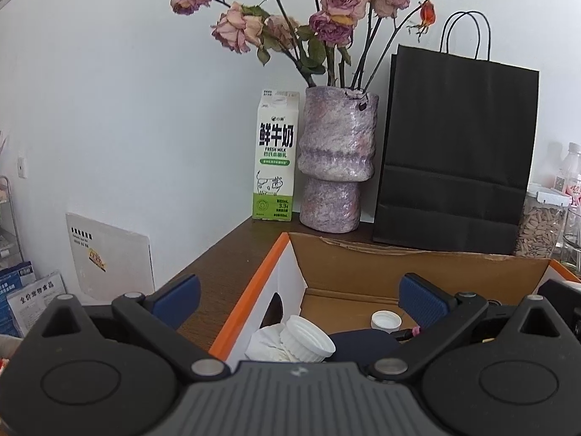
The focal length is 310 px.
Question: Cropping away the half of the image without the small white cap at (387, 322), which half would be kept, right or left?
(1) right (2) left
Answer: 1

Question: If x were measured rightward from the left edge, which of the small white cap at (387, 322) and the image centre would have the higher x, the object or the centre?
(1) the object (2) the centre
Answer: 1

